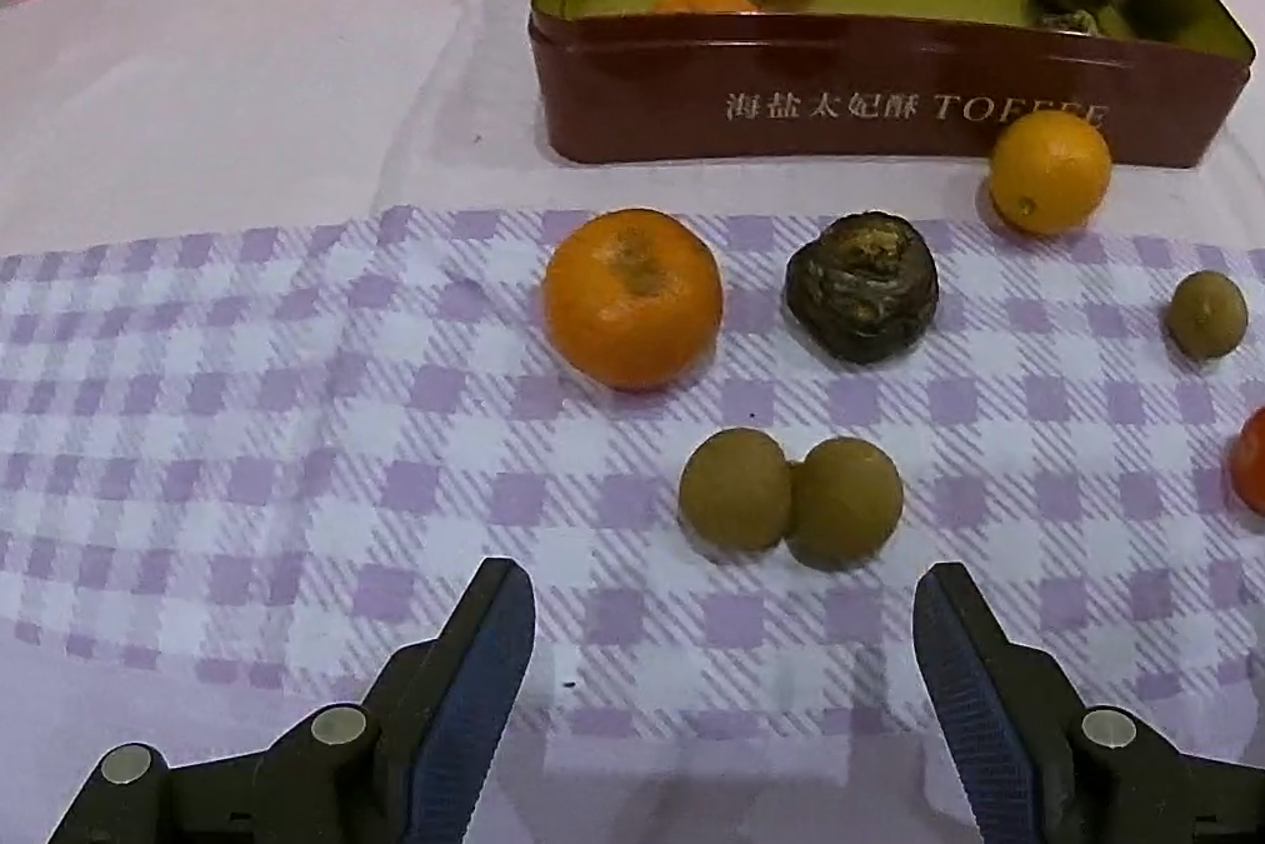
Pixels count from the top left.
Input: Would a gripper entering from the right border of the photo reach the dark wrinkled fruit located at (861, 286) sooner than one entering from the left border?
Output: yes
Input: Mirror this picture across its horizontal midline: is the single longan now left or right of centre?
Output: right
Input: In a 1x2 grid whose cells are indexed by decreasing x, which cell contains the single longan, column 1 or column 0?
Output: column 0
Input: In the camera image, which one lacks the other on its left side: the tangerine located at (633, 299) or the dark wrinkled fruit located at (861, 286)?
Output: the tangerine
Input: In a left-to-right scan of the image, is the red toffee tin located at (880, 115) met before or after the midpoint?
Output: after
